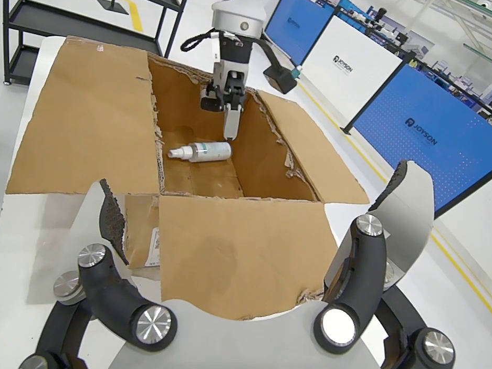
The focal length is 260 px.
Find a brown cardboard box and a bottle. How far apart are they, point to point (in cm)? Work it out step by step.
Brown cardboard box: pixel (243, 225), depth ≈ 29.0 cm
Bottle: pixel (196, 150), depth ≈ 51.3 cm
Offset in the image plane ≈ 13.6 cm
Depth offset = 51.3 - 29.0 = 22.3 cm
Distance = √(offset in the image plane² + depth offset²) = √(13.6² + 22.3²) = 26.1 cm
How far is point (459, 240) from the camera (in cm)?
234.2
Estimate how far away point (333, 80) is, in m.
3.662
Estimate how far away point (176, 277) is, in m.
0.230
